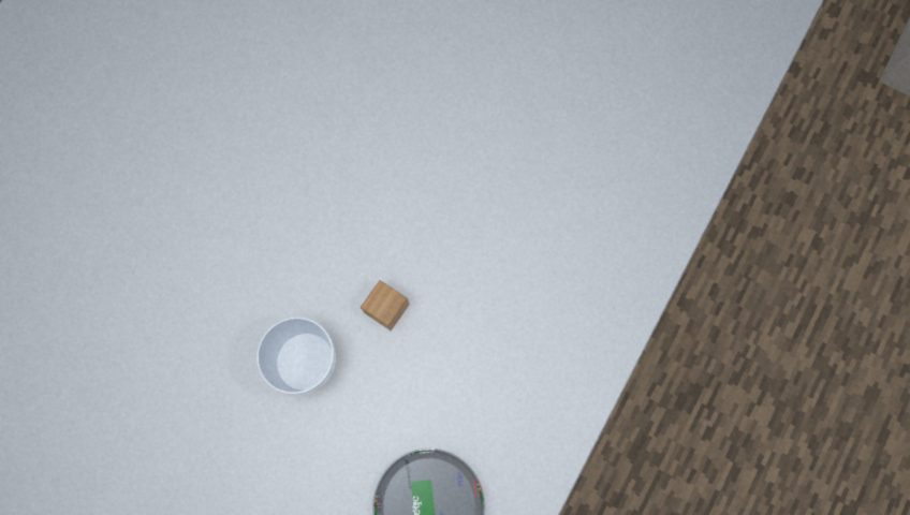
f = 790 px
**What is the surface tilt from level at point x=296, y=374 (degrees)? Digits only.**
0

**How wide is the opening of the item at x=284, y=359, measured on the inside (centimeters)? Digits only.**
9.1

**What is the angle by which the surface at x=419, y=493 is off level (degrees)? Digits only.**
0

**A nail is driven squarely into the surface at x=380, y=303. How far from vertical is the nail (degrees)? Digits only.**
0

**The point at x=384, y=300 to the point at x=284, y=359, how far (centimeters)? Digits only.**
15.7

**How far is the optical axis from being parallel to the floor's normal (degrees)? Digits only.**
15

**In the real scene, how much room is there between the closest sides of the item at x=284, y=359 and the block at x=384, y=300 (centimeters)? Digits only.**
5.4

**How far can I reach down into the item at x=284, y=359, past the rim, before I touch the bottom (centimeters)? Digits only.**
6.4

